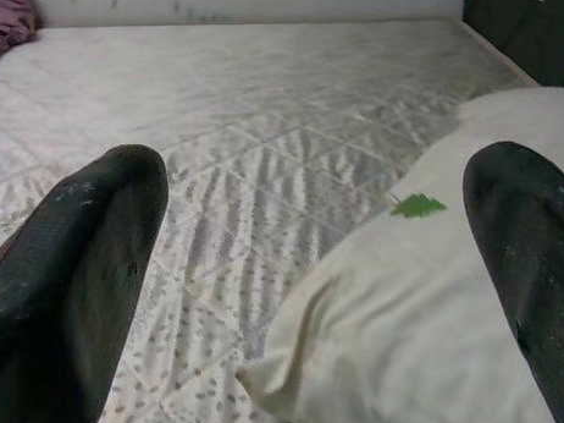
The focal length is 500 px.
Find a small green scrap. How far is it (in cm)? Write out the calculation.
Position in the image: (418, 207)
Edges: (394, 208), (441, 204)
Size in pixels = √((441 − 394)² + (208 − 204)²) = 47 px
Actual size ≈ 4.1 cm
Distance from the camera = focal length × actual size / size in pixels = 500 × 4.1 / 47 = 43.6 cm
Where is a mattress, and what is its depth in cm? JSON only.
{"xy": [285, 127], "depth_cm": 87.4}
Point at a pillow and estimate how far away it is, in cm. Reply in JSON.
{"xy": [390, 341], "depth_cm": 35.0}
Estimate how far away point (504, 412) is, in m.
0.298
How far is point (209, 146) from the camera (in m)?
0.822
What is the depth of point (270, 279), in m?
0.557
